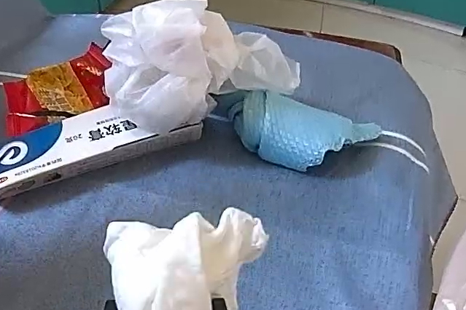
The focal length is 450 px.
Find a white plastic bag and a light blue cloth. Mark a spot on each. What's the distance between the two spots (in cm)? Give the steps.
White plastic bag: at (176, 52), depth ≈ 21.2 cm
Light blue cloth: at (289, 134), depth ≈ 23.6 cm
Difference across the image ≈ 7.2 cm
Depth difference = 23.6 - 21.2 = 2.4 cm
Straight-line distance = sqrt(difference across the image^2 + depth difference^2) = sqrt(7.2^2 + 2.4^2) = 7.6 cm
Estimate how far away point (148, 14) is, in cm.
21.9
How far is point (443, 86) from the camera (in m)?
1.083
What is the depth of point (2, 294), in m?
0.210
